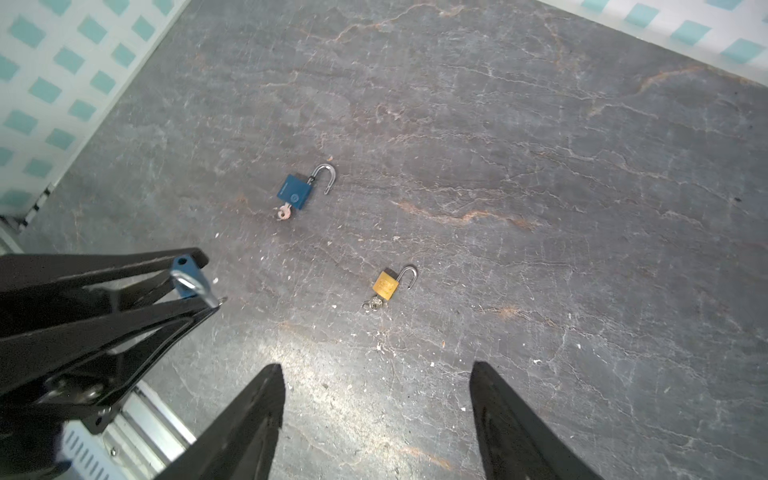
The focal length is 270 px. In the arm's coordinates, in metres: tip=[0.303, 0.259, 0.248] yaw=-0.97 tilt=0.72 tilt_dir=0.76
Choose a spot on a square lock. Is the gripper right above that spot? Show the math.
Square lock: at (294, 191)
Where the gripper would land: (403, 325)
Gap right in the image ≈ -0.140 m
Gap up in the image ≈ 0.163 m
Image right, in the arm's axes = (cos(yaw), sin(yaw)) = (cos(-0.97), sin(-0.97)) = (0.565, -0.825)
Image up, in the arm's axes = (-sin(yaw), cos(yaw)) = (0.825, 0.565)
Move = gap right · image right + gap up · image up = -0.140 · (0.565, -0.825) + 0.163 · (0.825, 0.565) = (0.055, 0.208) m
Goal = tip + move = (0.303, 0.259) + (0.055, 0.208) = (0.358, 0.467) m
Length of the move = √(0.055² + 0.208²) = 0.215 m
Lined up (within 0.02 m)? 0.215 ≥ 0.02, so no
